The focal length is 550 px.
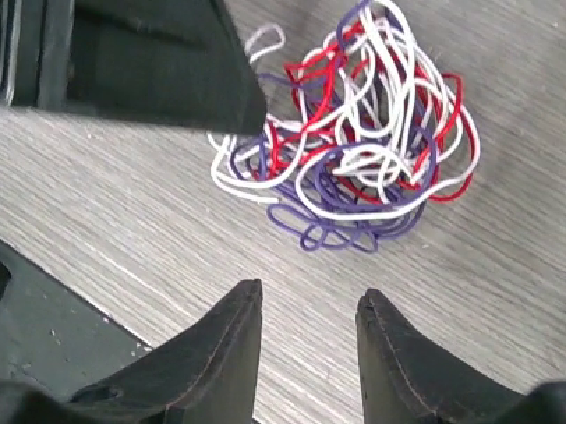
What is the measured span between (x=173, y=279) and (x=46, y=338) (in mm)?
91

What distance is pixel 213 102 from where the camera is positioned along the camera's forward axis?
6.32 inches

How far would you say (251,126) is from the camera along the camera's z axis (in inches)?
6.91

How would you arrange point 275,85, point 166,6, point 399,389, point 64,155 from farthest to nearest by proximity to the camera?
1. point 64,155
2. point 275,85
3. point 166,6
4. point 399,389

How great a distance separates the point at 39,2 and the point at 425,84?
12.8 cm

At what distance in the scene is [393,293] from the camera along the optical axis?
9.50 inches

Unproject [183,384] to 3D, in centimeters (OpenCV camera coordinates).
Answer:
(-1.5, 2.5, 8.1)

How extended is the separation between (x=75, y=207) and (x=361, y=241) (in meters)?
0.151

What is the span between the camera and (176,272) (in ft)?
0.907

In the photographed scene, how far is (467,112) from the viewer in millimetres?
219

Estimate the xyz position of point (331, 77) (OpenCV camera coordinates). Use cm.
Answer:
(1.8, -5.0, 20.4)

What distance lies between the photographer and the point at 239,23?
0.245m

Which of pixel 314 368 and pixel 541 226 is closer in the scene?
pixel 541 226

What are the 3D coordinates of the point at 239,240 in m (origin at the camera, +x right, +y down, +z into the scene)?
(-0.021, 0.014, 0.262)

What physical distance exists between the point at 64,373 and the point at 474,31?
0.273 m

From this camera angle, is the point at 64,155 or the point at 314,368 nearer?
the point at 314,368

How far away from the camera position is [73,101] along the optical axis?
0.401 feet

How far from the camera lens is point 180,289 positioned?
277 millimetres

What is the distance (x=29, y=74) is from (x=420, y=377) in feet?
0.298

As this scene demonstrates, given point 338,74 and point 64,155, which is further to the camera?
point 64,155

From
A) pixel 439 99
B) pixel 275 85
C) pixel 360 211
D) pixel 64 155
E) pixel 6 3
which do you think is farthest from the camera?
pixel 64 155

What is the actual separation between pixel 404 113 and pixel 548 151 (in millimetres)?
64

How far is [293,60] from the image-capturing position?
23.9 centimetres
